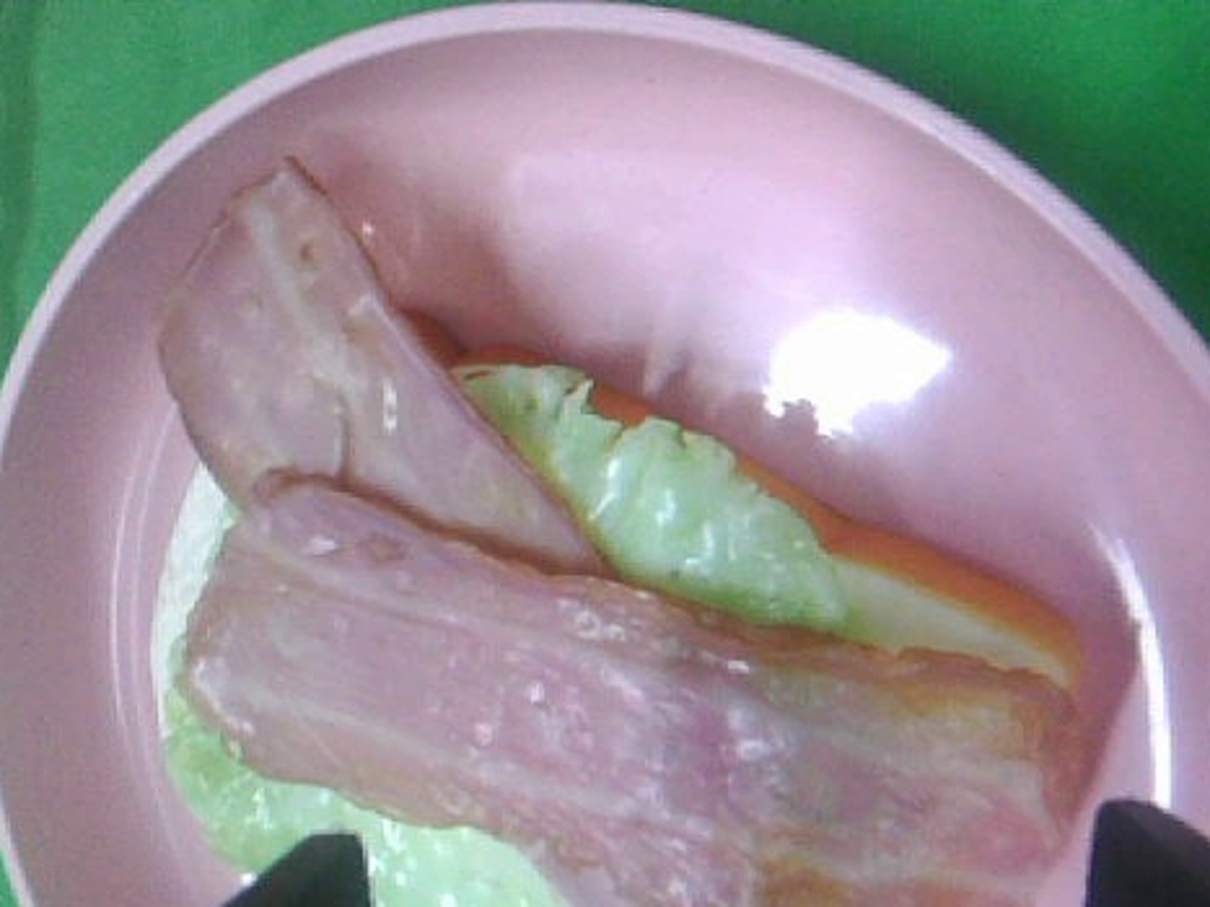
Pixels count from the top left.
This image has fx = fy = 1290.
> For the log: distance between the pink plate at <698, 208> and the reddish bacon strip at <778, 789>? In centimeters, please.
8.2cm
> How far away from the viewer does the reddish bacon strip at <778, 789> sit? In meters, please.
0.176m
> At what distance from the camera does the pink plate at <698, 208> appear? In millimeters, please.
185mm
